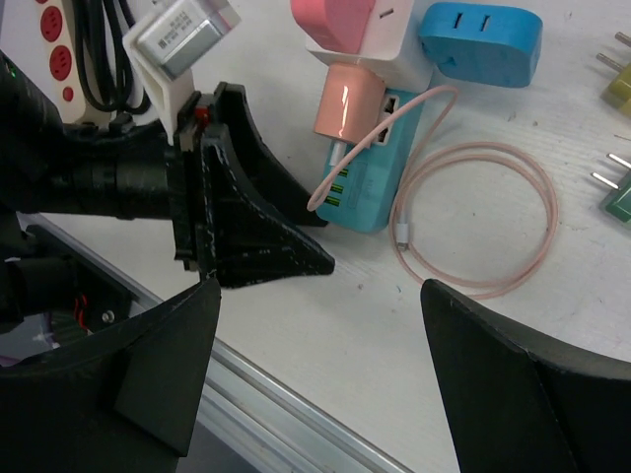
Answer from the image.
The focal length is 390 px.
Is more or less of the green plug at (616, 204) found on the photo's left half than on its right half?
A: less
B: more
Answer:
A
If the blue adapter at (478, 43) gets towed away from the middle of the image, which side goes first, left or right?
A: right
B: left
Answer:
A
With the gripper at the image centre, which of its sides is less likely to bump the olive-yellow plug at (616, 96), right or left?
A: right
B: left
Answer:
B
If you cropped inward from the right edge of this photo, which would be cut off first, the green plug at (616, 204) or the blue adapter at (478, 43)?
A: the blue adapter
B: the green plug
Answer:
B
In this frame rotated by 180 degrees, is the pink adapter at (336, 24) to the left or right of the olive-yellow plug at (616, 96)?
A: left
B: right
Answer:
B
